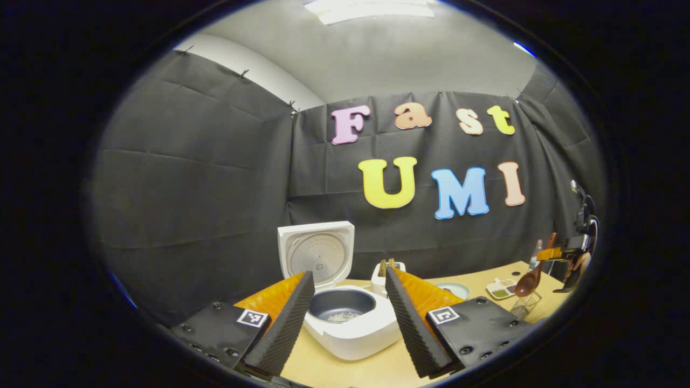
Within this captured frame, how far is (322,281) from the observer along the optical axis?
57.0 centimetres

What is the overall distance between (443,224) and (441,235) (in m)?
0.075

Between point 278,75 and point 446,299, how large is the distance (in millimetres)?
3129

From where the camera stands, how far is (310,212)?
3.913 feet

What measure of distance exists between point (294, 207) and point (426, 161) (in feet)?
3.241

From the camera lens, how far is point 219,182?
738 mm

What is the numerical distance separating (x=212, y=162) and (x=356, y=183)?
34.70 inches

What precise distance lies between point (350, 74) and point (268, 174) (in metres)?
2.414

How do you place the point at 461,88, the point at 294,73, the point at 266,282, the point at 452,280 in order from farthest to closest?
the point at 294,73, the point at 461,88, the point at 266,282, the point at 452,280

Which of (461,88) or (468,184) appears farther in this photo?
(461,88)

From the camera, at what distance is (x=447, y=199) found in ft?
2.929

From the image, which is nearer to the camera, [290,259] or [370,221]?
[290,259]

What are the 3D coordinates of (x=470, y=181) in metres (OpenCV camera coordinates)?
(0.761, -0.100, 0.846)

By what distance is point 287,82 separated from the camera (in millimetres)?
2127

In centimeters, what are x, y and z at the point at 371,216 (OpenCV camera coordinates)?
(15.8, 14.3, 104.0)

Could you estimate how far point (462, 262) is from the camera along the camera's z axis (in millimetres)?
808

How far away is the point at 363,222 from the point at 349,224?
0.482m

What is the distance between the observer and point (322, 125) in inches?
51.38

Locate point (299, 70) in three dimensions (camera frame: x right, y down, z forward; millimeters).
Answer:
(-769, -2424, 2090)

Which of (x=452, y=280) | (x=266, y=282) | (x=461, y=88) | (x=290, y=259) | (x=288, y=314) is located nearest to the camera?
(x=288, y=314)

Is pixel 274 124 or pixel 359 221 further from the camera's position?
pixel 274 124

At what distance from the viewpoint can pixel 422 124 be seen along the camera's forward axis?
985 millimetres

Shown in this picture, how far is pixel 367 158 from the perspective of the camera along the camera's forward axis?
110.8 cm
